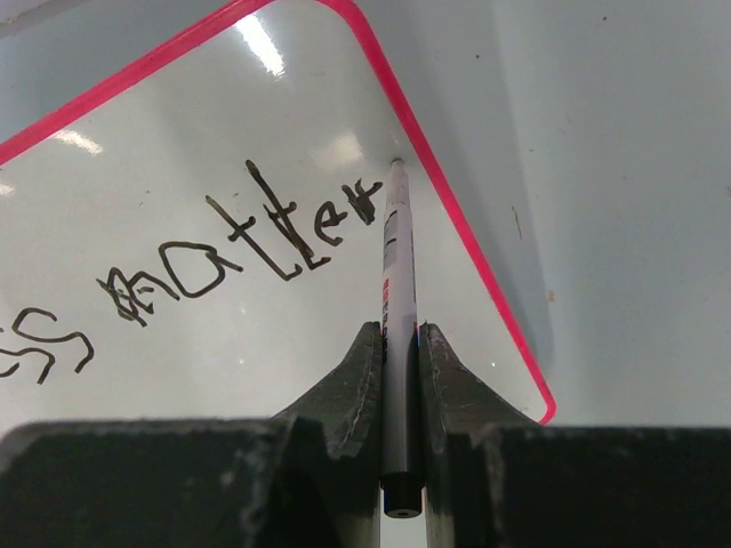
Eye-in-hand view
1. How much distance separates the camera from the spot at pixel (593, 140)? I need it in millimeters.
Somewhere near 335 mm.
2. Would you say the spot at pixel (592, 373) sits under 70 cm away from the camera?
yep
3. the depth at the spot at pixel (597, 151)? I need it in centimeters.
33.3 cm from the camera.
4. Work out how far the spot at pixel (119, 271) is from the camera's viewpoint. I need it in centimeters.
It's about 22.8 cm away.
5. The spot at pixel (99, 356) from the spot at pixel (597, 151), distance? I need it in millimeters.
Somewhere around 334 mm.
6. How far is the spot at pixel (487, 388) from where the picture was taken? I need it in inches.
3.6 in.
